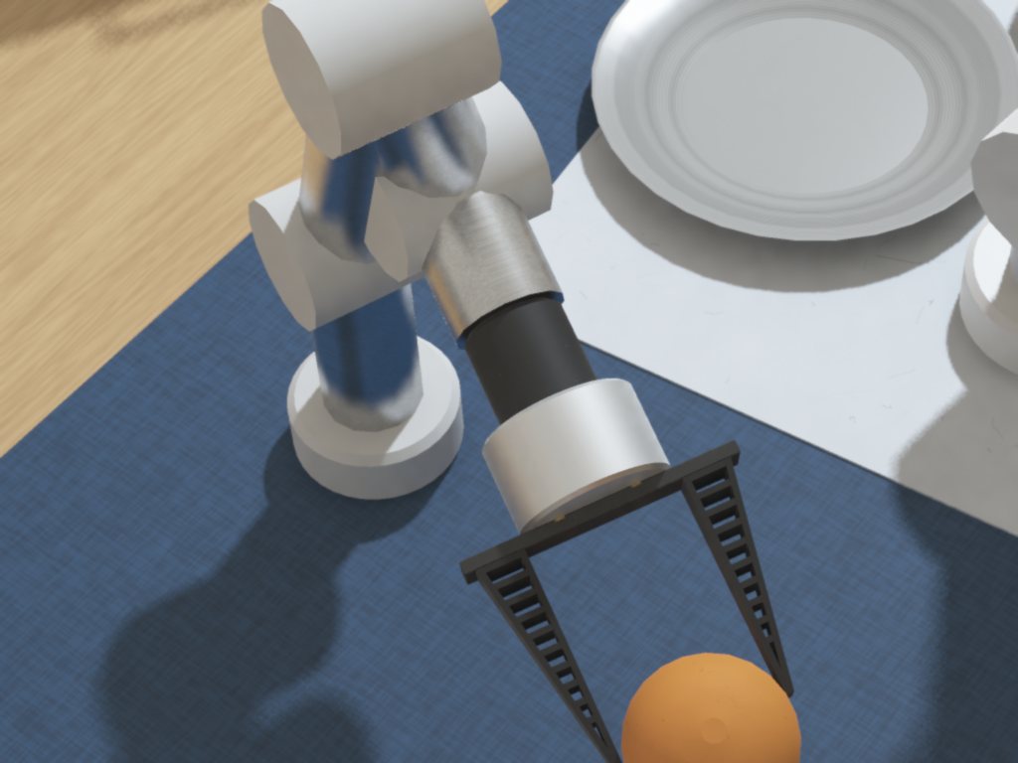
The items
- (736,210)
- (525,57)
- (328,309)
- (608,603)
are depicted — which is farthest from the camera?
(525,57)

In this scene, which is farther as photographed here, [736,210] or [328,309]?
[736,210]

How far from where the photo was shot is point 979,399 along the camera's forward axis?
4.070 ft

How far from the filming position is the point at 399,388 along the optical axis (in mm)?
1185

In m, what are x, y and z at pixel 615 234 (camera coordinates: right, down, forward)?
(0.056, -0.077, 1.318)

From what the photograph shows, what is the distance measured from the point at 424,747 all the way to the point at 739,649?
0.15m

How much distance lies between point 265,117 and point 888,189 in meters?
1.05

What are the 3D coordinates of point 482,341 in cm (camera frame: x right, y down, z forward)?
(-1.1, -1.6, 101.8)

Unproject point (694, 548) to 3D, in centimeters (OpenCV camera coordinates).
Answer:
(8.9, 8.0, 119.5)

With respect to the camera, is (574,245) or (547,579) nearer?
(547,579)

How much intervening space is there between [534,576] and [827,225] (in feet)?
1.22

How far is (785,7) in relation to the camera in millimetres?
1409

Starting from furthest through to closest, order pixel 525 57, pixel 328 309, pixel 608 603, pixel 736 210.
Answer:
pixel 525 57
pixel 736 210
pixel 608 603
pixel 328 309

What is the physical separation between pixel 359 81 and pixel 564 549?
13.34 inches

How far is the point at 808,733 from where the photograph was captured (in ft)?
3.71

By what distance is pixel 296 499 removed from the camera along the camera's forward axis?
1223mm

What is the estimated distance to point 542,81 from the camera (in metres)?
1.39

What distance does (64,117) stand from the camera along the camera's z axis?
228.5cm

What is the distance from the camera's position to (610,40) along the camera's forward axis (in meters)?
1.38

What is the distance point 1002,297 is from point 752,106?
0.666 ft

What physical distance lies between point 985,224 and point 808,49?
0.18m

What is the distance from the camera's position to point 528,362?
3.308ft
